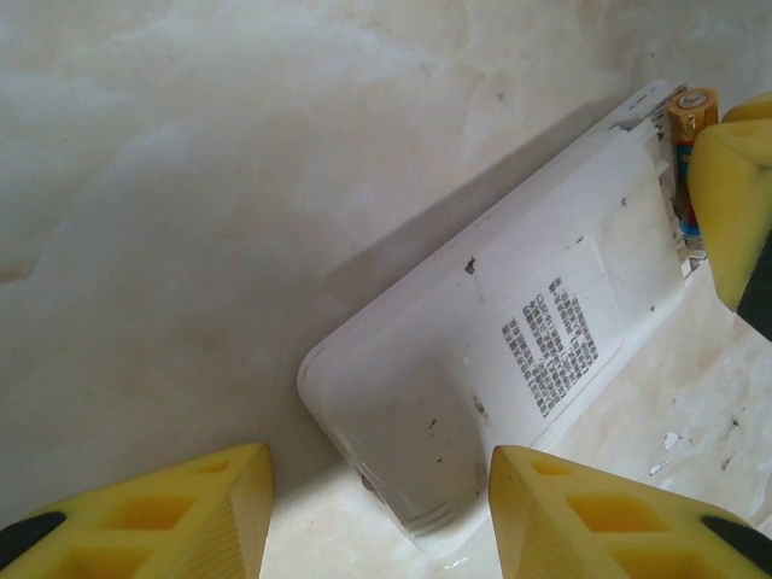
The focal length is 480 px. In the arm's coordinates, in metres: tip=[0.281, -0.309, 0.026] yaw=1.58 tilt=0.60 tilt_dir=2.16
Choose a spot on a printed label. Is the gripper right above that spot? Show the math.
Printed label: pixel (549, 344)
Where the gripper would land: (382, 466)
Gap right in the image ≈ 0.036 m
Gap up in the image ≈ 0.022 m
Image right, in the arm's axes = (cos(yaw), sin(yaw)) = (cos(1.58), sin(1.58)) = (-0.009, 1.000)
Image up, in the arm's axes = (-sin(yaw), cos(yaw)) = (-1.000, -0.009)
Move = gap right × image right + gap up × image up = 0.036 × (-0.009, 1.000) + 0.022 × (-1.000, -0.009) = (-0.022, 0.036) m
New position = tip + move = (0.281, -0.309) + (-0.022, 0.036) = (0.259, -0.273) m
Length of the move = √((-0.022)² + 0.036²) = 0.042 m
Lined up (within 0.02 m)? 0.042 ≥ 0.02, so no
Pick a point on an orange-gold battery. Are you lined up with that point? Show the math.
Orange-gold battery: pixel (691, 115)
Where the gripper would land: (382, 466)
Gap right in the image ≈ 0.078 m
Gap up in the image ≈ 0.073 m
Image right, in the arm's axes = (cos(yaw), sin(yaw)) = (cos(1.58), sin(1.58)) = (-0.009, 1.000)
Image up, in the arm's axes = (-sin(yaw), cos(yaw)) = (-1.000, -0.009)
Move = gap right × image right + gap up × image up = 0.078 × (-0.009, 1.000) + 0.073 × (-1.000, -0.009) = (-0.074, 0.077) m
New position = tip + move = (0.281, -0.309) + (-0.074, 0.077) = (0.207, -0.232) m
Length of the move = √((-0.074)² + 0.077²) = 0.107 m
Lined up (within 0.02 m)? 0.107 ≥ 0.02, so no
